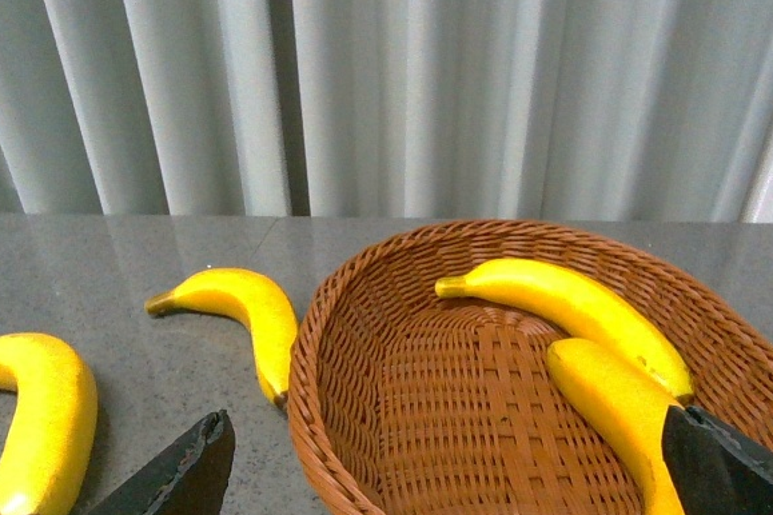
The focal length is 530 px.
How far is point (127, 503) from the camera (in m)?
0.074
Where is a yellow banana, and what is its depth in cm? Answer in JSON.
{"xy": [43, 463], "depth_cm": 26.0}
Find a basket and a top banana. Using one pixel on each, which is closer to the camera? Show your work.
Basket: at (439, 446), depth ≈ 29.9 cm
Top banana: at (556, 292), depth ≈ 38.5 cm
Comparison: 29.9 < 38.5
Closer: basket
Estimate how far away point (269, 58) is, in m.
0.557
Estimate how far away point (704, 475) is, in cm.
8.9
